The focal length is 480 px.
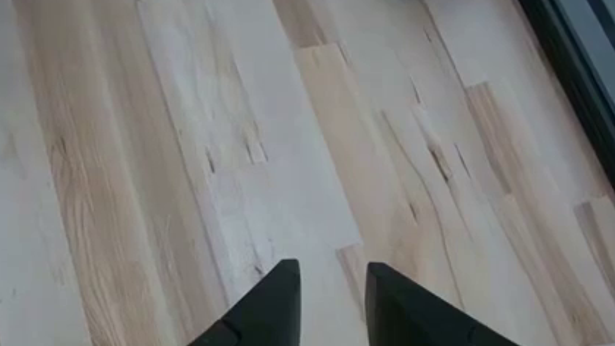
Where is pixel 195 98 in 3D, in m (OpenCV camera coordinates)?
(-0.076, -0.050, 0.322)

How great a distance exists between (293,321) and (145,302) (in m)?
0.21

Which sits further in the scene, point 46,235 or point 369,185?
point 369,185

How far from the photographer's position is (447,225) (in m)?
0.34

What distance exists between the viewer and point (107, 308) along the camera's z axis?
26.3cm

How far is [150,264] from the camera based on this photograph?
0.28 metres

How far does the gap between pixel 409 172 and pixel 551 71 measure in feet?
0.58

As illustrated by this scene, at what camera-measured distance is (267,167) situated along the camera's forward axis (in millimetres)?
320

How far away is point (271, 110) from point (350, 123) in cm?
5.9

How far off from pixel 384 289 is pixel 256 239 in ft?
0.71

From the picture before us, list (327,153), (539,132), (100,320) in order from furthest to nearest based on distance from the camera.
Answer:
(539,132), (327,153), (100,320)

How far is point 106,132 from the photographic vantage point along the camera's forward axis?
0.30 m

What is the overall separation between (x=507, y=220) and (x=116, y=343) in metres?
0.28

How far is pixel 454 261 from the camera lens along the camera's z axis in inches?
13.17

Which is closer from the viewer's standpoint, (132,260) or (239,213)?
(132,260)

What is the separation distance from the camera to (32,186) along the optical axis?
27.4cm

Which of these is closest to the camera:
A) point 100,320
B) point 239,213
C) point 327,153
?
point 100,320

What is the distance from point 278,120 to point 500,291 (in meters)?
0.20

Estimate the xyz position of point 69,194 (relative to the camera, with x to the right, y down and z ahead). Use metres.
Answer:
(-0.142, 0.013, 0.278)

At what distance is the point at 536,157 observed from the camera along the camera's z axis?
38.7 centimetres

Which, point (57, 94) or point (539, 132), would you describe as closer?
point (57, 94)

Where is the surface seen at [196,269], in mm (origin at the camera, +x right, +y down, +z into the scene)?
(-67, 58, 284)

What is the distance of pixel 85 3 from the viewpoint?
1.064 ft
